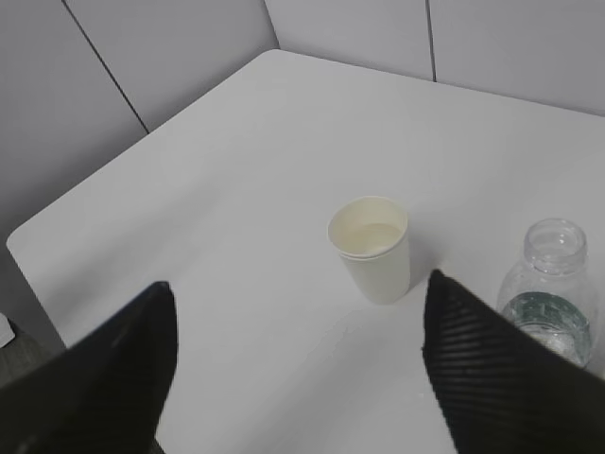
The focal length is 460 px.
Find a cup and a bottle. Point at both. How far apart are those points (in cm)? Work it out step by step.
Cup: pixel (369, 229), depth ≈ 46.2 cm
Bottle: pixel (546, 297), depth ≈ 27.8 cm
Difference across the image ≈ 8.6 cm
Depth difference = 46.2 − 27.8 = 18.4 cm
Total distance = √(difference across the image² + depth difference²) = √(8.6² + 18.4²) = 20.3 cm
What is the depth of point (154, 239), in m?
0.657
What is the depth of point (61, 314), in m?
0.605
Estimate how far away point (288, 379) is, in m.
0.439
